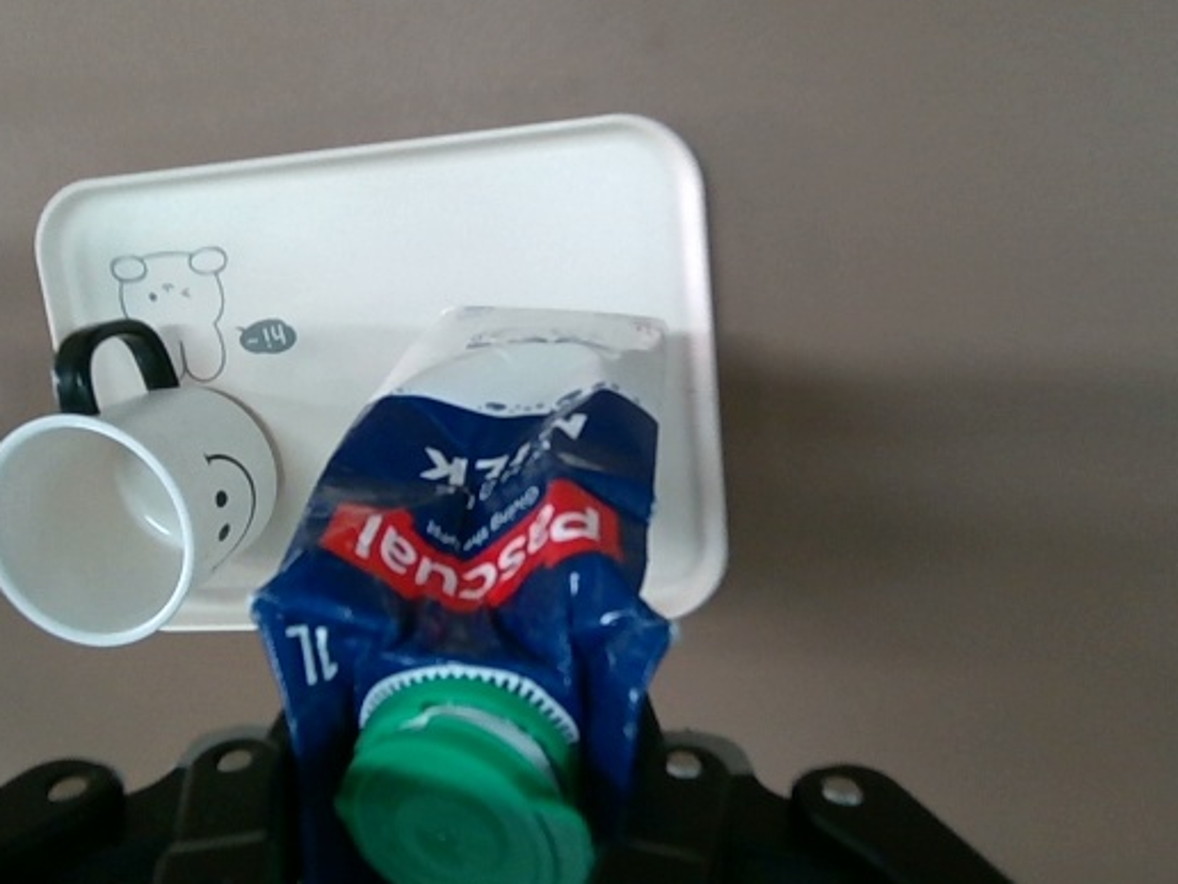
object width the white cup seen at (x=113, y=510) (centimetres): 11.5
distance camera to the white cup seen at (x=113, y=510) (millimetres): 419
